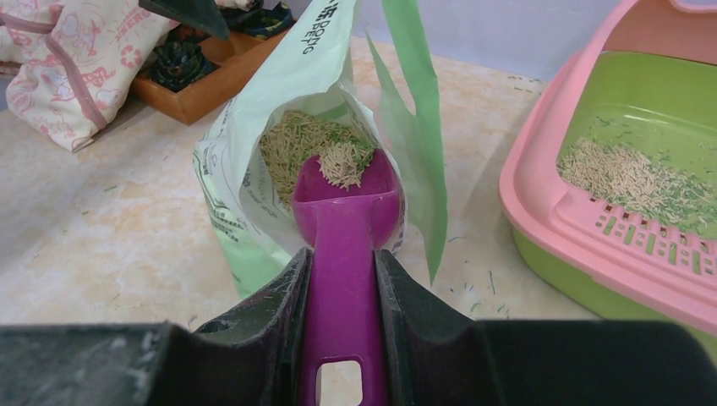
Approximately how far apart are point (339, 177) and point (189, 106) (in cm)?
38.6

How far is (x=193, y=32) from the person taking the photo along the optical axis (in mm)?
554

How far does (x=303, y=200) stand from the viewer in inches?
7.31

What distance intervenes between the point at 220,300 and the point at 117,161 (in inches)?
10.53

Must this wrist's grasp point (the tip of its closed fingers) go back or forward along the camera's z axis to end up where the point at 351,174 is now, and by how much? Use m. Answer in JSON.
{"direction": "forward", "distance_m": 0.057}

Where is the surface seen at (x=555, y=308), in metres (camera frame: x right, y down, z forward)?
(0.173, 0.090, 0.319)

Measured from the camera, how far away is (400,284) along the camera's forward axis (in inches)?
4.09

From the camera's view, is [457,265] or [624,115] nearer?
[457,265]

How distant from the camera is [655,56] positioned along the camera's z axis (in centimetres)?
43.2

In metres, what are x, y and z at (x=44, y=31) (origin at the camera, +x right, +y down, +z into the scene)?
(-0.425, -0.235, 0.489)

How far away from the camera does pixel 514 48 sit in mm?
576

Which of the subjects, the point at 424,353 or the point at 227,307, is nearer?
the point at 424,353

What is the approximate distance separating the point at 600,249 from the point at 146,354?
28.6 centimetres

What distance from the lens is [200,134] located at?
19.53 inches

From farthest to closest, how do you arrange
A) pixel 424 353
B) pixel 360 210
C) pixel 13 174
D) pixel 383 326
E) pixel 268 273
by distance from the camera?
pixel 13 174, pixel 268 273, pixel 360 210, pixel 383 326, pixel 424 353

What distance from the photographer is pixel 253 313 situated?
3.25 inches

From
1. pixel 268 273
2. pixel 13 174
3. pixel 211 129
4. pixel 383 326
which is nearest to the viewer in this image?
pixel 383 326

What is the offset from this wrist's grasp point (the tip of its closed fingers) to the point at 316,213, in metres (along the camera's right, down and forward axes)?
(-0.015, -0.017, 0.014)

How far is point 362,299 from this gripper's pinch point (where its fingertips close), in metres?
0.036

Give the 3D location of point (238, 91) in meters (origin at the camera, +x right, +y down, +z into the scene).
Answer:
(-0.184, -0.173, 0.556)

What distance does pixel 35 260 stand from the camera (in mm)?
372

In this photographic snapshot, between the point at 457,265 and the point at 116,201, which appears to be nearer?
the point at 457,265

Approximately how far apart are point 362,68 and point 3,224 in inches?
20.07

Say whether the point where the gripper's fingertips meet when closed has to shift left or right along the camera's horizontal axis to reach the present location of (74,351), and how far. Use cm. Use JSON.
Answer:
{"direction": "left", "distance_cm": 2.1}

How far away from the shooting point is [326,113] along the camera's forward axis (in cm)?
22.8

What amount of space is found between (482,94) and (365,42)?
24.2 centimetres

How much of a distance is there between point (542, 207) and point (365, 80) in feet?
1.243
